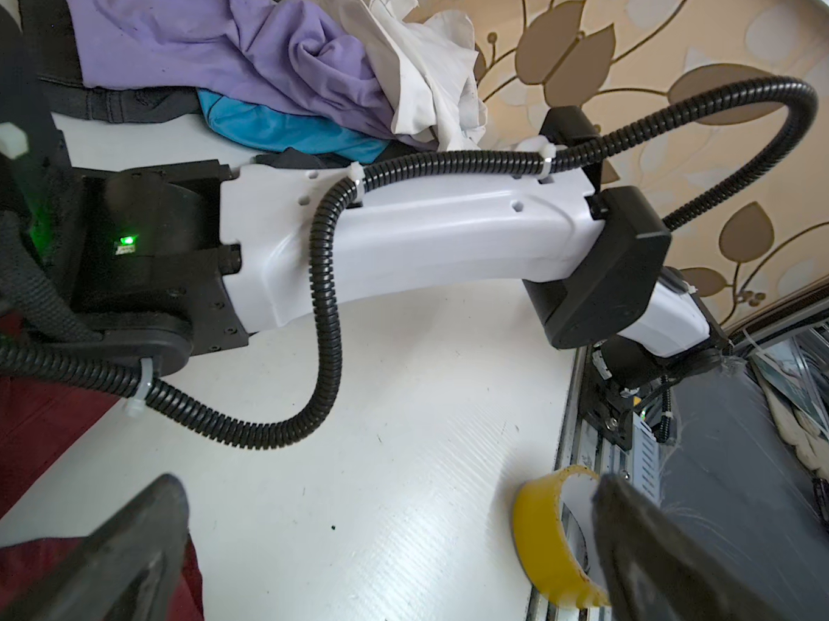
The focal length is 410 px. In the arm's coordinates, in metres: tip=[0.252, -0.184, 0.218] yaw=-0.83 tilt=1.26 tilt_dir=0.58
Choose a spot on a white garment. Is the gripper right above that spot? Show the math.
White garment: pixel (423, 102)
Where the gripper would land: (225, 604)
Offset right in the picture ≈ 0.077 m
Offset up in the picture ≈ 0.378 m
Picture right, in the arm's axes = (cos(yaw), sin(yaw)) = (cos(-0.83), sin(-0.83)) = (0.675, -0.738)
Picture up, in the arm's axes = (-sin(yaw), cos(yaw)) = (0.738, 0.675)
Move = offset right * picture right + offset up * picture up = 0.077 * (0.675, -0.738) + 0.378 * (0.738, 0.675) = (0.331, 0.198) m
Goal = tip + move = (0.252, -0.184) + (0.331, 0.198) = (0.583, 0.014) m
Distance to move = sqrt(0.331^2 + 0.198^2) = 0.386 m
Lined up (within 0.02 m)? 0.386 >= 0.02, so no
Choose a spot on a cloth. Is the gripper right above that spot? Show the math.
Cloth: pixel (180, 26)
Where the gripper would land: (225, 604)
Offset right in the picture ≈ -0.162 m
Offset up in the picture ≈ 0.398 m
Picture right, in the arm's axes = (cos(yaw), sin(yaw)) = (cos(-0.83), sin(-0.83)) = (0.675, -0.738)
Picture up, in the arm's axes = (-sin(yaw), cos(yaw)) = (0.738, 0.675)
Move = offset right * picture right + offset up * picture up = -0.162 * (0.675, -0.738) + 0.398 * (0.738, 0.675) = (0.184, 0.388) m
Goal = tip + move = (0.252, -0.184) + (0.184, 0.388) = (0.436, 0.204) m
Distance to move = sqrt(0.184^2 + 0.388^2) = 0.429 m
Lined up (within 0.02 m)? 0.429 >= 0.02, so no
